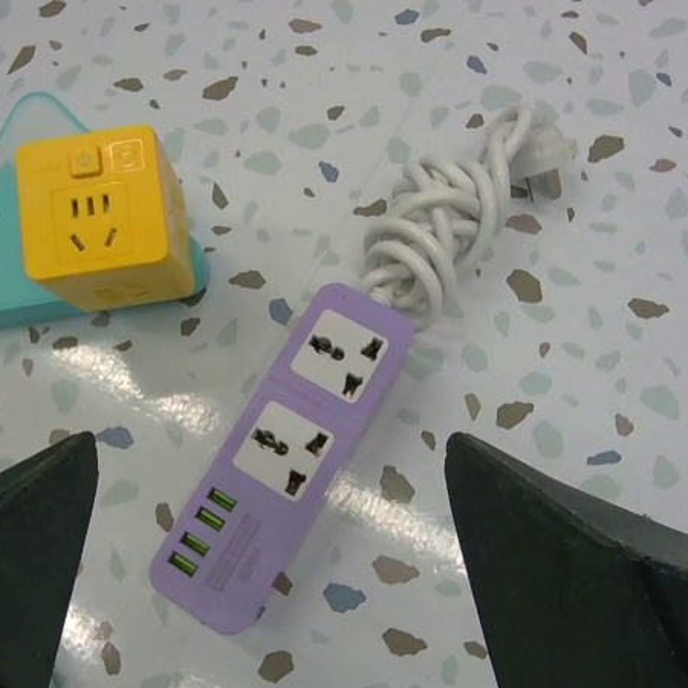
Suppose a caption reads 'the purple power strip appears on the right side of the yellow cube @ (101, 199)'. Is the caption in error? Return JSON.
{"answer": "no"}
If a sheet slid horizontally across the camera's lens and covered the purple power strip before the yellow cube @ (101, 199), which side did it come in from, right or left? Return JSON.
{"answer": "right"}
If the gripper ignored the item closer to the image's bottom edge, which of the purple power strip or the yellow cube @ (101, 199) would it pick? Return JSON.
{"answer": "the yellow cube"}
